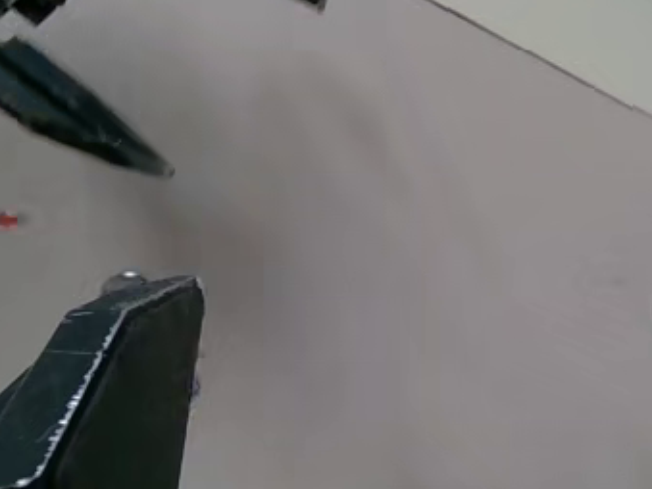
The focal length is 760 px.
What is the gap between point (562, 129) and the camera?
0.323m

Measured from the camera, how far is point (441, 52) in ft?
1.170

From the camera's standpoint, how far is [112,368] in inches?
2.81

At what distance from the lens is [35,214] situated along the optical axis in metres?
0.312

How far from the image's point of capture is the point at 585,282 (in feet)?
0.895

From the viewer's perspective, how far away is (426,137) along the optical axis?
1.060ft

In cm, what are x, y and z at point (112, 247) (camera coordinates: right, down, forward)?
(-8.1, 0.1, 29.9)

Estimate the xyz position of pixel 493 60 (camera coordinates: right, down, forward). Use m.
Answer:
(0.078, -0.085, 0.351)

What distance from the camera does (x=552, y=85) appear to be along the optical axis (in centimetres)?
33.9

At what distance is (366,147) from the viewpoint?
32.1 cm

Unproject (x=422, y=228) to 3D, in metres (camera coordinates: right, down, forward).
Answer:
(0.038, -0.006, 0.293)

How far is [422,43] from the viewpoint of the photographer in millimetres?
361
